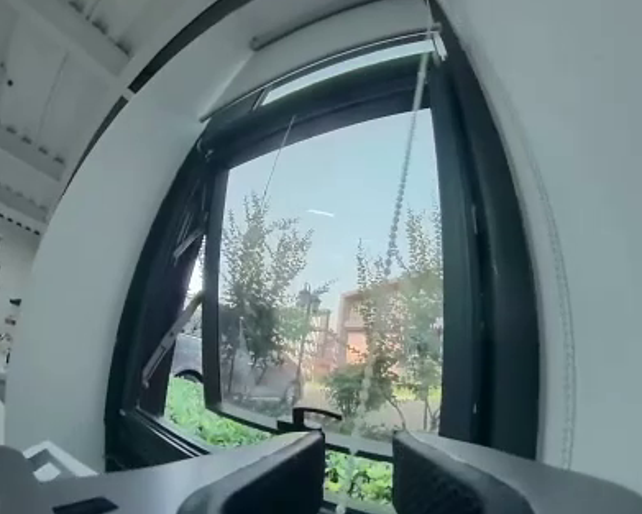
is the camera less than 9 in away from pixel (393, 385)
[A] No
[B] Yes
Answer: A
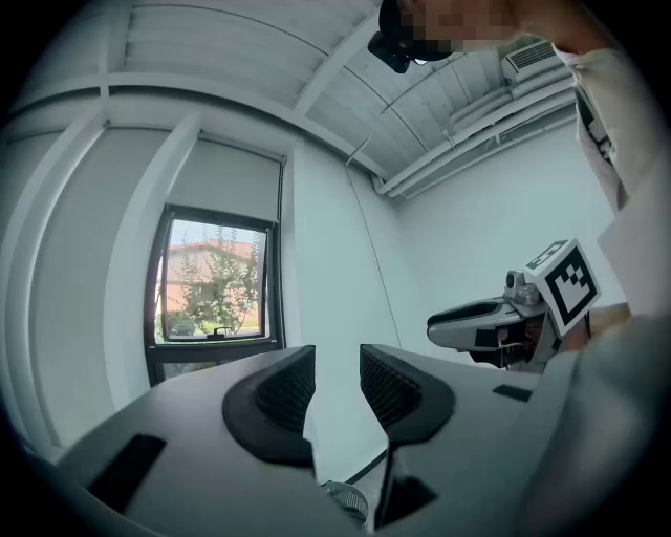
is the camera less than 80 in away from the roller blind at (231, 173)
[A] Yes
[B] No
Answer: A
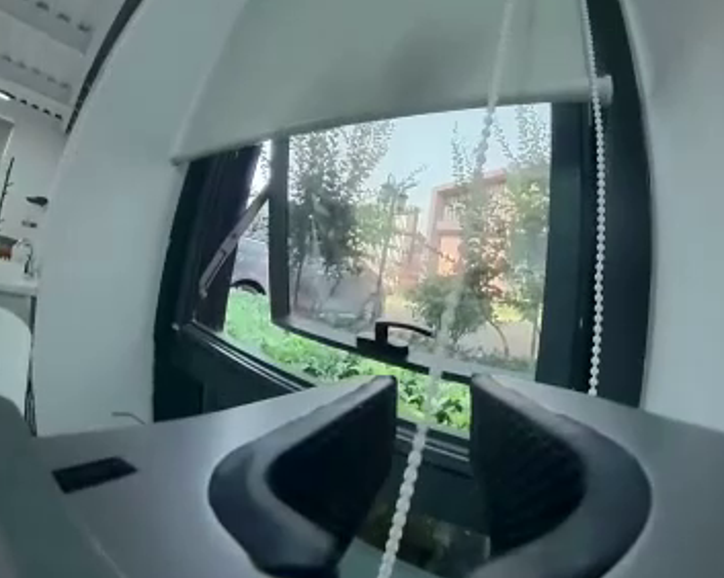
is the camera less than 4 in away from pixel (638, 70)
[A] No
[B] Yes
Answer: A
